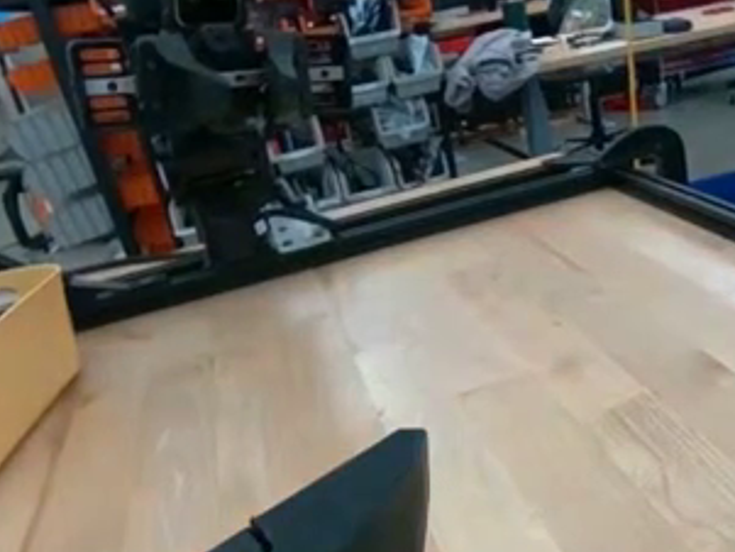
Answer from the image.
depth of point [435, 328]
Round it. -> 55 cm
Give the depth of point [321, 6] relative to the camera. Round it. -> 220 cm
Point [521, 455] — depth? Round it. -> 38 cm
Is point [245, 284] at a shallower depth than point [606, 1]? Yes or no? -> yes
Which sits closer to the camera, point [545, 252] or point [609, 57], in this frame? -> point [545, 252]
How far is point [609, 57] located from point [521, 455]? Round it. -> 211 cm
